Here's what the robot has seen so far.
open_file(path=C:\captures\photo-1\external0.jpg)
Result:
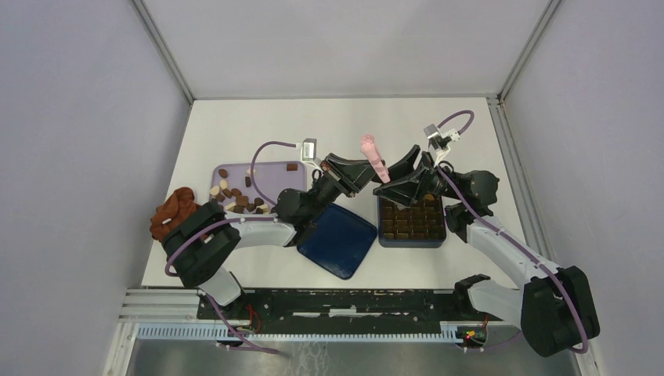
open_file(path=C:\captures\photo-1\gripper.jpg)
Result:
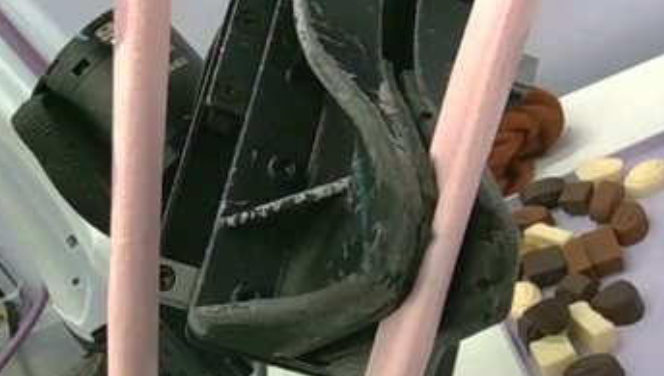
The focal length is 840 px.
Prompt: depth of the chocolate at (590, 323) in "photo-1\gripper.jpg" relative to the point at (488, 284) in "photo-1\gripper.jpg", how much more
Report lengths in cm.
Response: About 42.3 cm

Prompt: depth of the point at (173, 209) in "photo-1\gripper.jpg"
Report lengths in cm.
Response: About 19.7 cm

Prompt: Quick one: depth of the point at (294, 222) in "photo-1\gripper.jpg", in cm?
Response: About 16.4 cm

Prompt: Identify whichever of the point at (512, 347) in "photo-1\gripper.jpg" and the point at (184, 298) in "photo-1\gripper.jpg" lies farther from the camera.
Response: The point at (512, 347) in "photo-1\gripper.jpg"

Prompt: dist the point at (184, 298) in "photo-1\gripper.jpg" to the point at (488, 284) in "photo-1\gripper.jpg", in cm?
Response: About 9.2 cm

